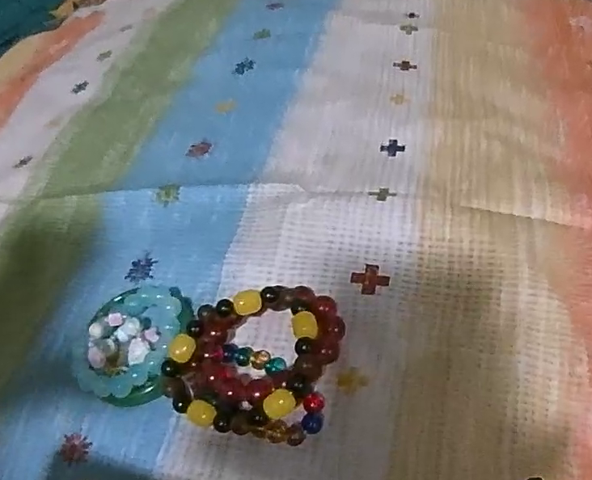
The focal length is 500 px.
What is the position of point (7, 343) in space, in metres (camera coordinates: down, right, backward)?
(0.057, -0.190, -0.283)

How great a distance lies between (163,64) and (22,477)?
0.399 m

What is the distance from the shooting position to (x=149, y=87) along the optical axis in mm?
451

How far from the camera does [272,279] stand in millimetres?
274

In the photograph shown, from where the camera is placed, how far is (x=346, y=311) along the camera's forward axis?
251 millimetres

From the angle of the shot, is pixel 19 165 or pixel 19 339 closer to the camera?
pixel 19 339

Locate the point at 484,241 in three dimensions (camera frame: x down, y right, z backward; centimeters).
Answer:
(-0.2, 10.4, -26.5)

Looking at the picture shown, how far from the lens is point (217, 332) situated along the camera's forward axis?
9.69 inches

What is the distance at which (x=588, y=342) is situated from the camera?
218 mm

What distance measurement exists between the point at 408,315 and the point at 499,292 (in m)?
0.051

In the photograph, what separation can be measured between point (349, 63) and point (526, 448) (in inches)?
13.21

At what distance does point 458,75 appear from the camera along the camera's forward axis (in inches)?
15.03

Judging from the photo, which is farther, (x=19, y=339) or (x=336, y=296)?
(x=19, y=339)

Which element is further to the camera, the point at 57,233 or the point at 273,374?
the point at 57,233

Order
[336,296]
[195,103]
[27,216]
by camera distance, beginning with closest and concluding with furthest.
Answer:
[336,296] < [27,216] < [195,103]

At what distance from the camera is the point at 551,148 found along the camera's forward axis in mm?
310

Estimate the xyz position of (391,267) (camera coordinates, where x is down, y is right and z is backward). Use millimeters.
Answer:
(14, 51, -265)

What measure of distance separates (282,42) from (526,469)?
415 millimetres

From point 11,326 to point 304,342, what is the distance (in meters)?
0.206

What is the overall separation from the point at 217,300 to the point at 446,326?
4.89 inches

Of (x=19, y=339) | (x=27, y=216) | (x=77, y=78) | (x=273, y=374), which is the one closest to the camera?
(x=273, y=374)

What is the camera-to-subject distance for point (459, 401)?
21.1 cm

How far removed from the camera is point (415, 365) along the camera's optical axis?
226 millimetres
